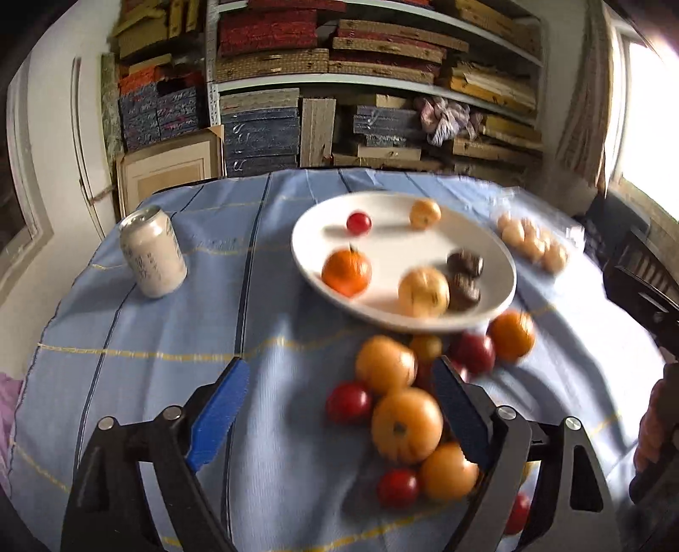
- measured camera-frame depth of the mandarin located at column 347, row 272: 221 mm.
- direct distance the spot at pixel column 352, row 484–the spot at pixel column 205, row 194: 551 mm.
